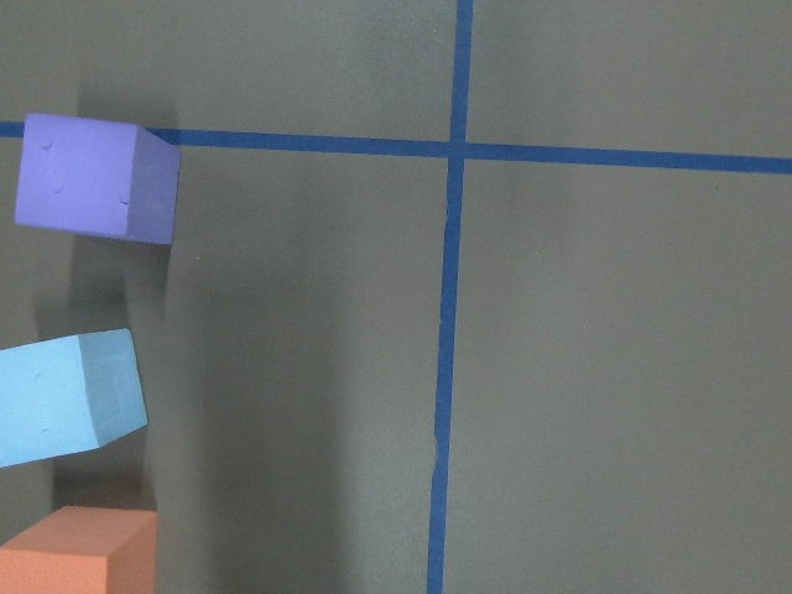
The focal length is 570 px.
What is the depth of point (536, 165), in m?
0.360
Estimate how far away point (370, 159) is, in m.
0.361
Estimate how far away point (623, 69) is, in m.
0.359
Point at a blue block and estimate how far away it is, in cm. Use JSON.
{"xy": [69, 389], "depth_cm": 30.4}
